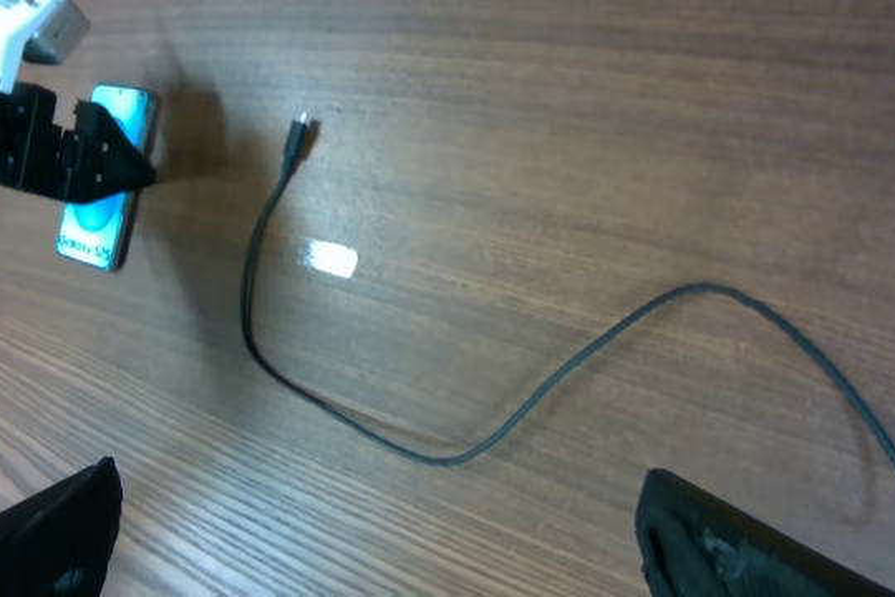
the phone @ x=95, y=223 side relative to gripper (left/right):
Left.
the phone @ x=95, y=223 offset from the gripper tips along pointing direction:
33.8 cm.
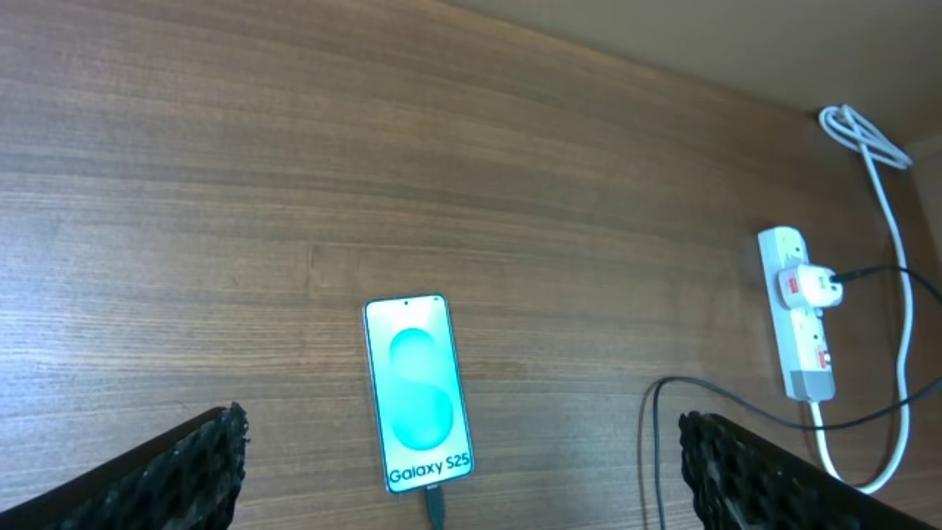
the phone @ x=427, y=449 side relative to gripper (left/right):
Left.
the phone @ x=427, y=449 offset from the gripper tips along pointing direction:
19.4 cm.
